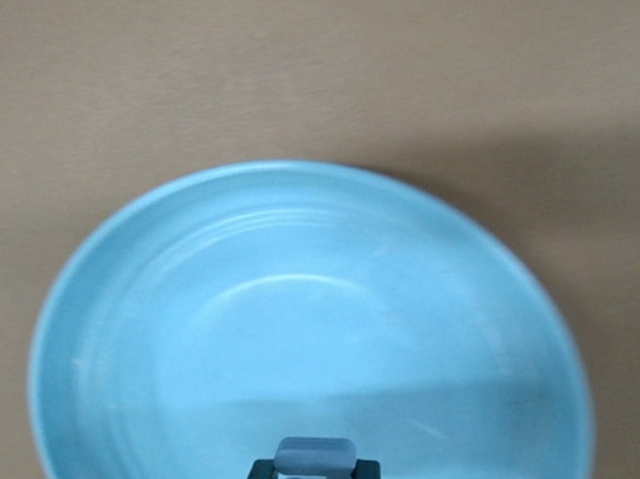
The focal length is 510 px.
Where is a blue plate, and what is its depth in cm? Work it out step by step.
Location: (261, 303)
Opposite edges: (34, 341), (583, 371)
Apparent size = sqrt((583 - 34)**2 + (371 - 341)**2) = 550 px
Physical size ~ 18.4 cm
Distance from the camera = focal length * physical size / apparent size = 510 * 18.4 / 550 = 17.1 cm
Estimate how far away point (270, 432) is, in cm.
20.4
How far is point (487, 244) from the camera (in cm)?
14.8
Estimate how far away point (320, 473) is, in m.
0.146
